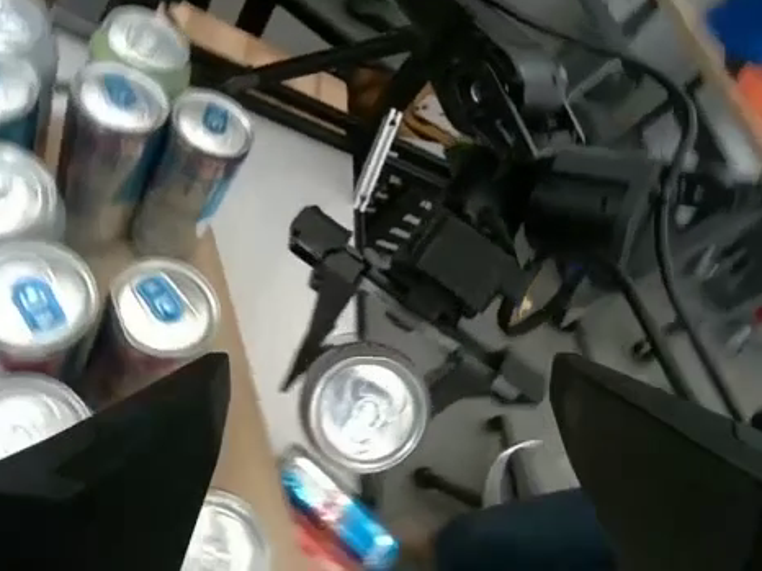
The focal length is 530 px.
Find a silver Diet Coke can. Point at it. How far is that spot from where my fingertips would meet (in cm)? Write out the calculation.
Where the fingertips would meet: at (387, 374), depth: about 11.0 cm
Silver Diet Coke can: at (26, 292), depth: about 22.1 cm
Ahead = object depth - fingertip depth = 22.1 - 11.0 = 11.1 cm
Right of the fingertips: about -14.1 cm
Down from the fingertips: about -1.5 cm
Straight-line distance = sqrt(ahead^2 + right^2 + down^2) = sqrt(11.1^2 + (-14.1)^2 + (-1.5)^2) = 18.0 cm
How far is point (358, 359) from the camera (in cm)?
25.3
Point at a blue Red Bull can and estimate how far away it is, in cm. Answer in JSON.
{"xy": [324, 503], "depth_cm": 48.5}
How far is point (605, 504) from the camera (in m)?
0.087
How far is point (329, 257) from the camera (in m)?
0.314
